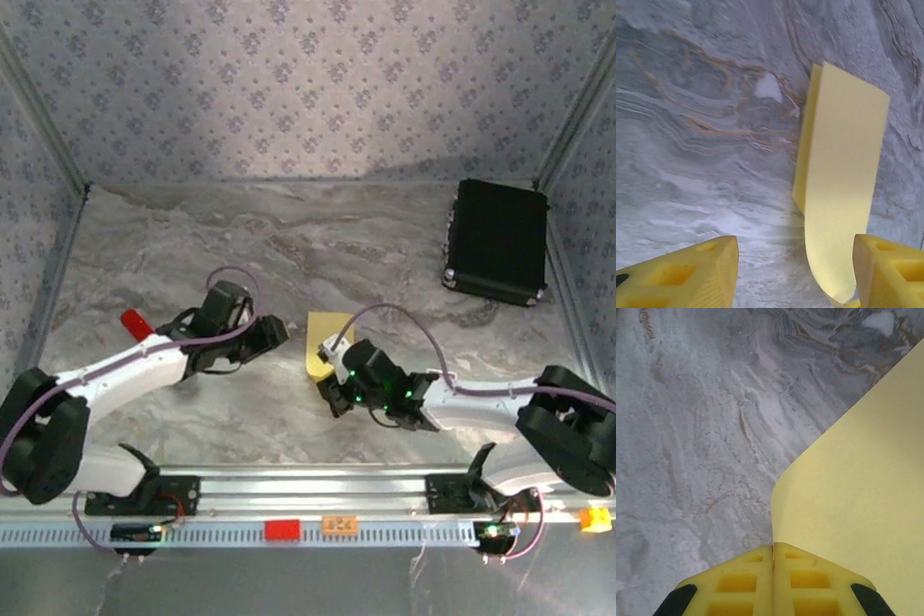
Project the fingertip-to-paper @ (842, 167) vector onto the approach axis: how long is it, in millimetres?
124
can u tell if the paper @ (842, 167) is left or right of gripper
right
